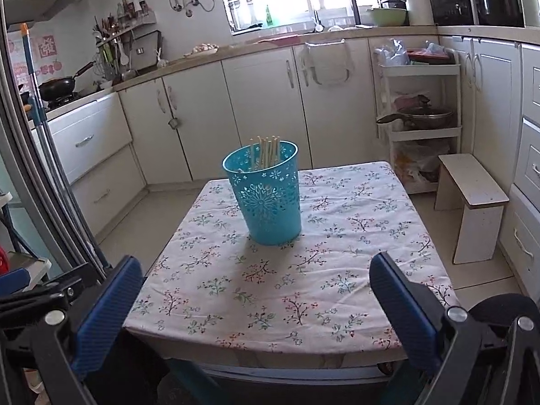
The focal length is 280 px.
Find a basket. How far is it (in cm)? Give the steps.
Position in the image: (267, 196)
Endpoints: (236, 199), (299, 190)
Span in the image = sqrt((299 - 236)^2 + (199 - 190)^2) = 64 px
Real span ≈ 10.7 cm
Distance from the camera = focal length * real span / span in the image = 280 * 10.7 / 64 = 46.8 cm
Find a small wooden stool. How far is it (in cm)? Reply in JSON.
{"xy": [465, 181], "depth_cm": 78.4}
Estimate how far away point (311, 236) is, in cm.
50.3
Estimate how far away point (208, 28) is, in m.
1.776
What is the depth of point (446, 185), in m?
0.969
